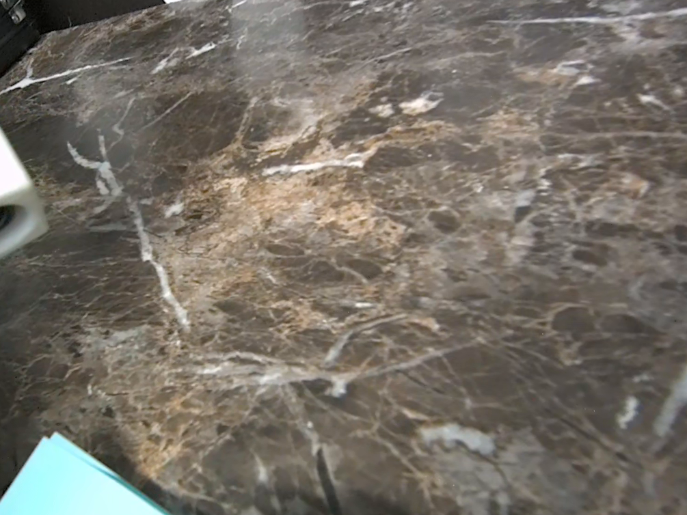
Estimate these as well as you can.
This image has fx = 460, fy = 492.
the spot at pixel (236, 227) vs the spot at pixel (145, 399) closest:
the spot at pixel (145, 399)
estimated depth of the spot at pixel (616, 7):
0.220 m
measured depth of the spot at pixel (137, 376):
0.137 m
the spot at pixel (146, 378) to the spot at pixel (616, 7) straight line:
0.233 m
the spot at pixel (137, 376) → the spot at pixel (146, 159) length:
0.119 m
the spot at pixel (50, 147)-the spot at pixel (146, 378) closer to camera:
the spot at pixel (146, 378)
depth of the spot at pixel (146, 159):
0.218 m
